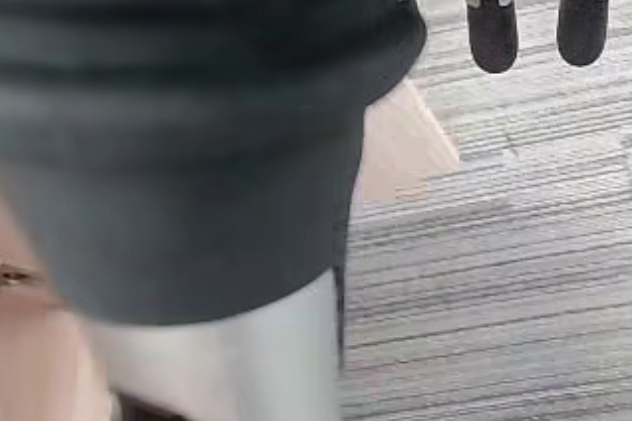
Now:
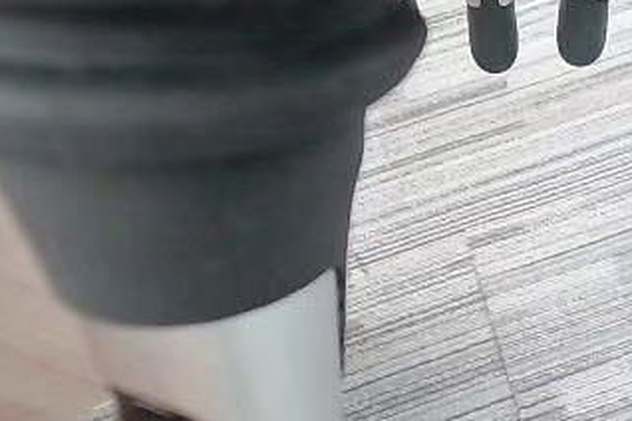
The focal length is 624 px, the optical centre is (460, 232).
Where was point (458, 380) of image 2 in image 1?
[600, 274]
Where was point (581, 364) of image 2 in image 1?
out of view
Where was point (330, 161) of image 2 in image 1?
on the gripper
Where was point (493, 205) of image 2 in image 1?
out of view
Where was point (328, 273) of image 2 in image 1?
on the gripper
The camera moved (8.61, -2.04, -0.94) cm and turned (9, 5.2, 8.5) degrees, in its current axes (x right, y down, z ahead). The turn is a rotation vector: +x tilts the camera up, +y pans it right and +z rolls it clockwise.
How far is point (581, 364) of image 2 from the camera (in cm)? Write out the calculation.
In image 1: out of view, so can't triangulate
Estimated depth ≈ 55.8 cm
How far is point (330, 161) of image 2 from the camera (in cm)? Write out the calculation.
In image 1: it moves with the camera, so can't triangulate
Estimated depth ≈ 6.2 cm
